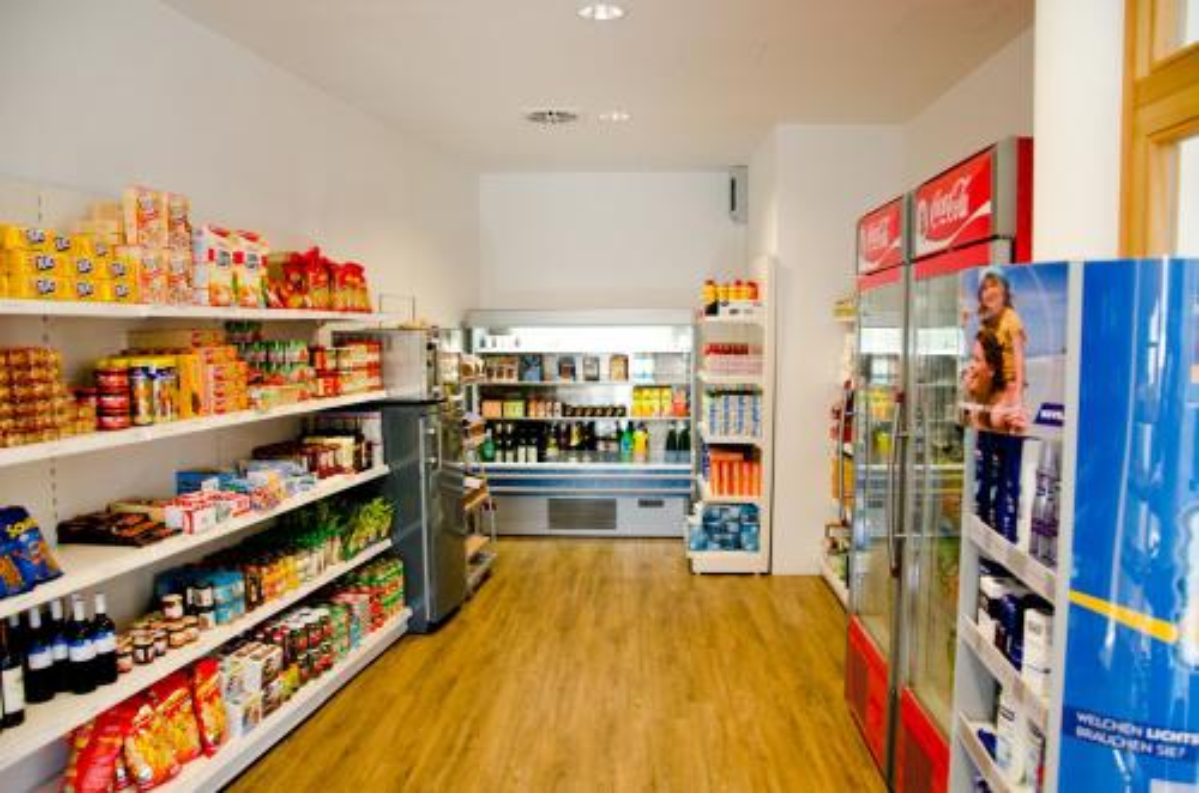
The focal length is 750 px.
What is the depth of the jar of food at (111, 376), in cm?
253.9
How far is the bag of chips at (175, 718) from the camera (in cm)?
281.8
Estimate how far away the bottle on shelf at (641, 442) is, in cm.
698.4
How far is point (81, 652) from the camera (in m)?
2.434
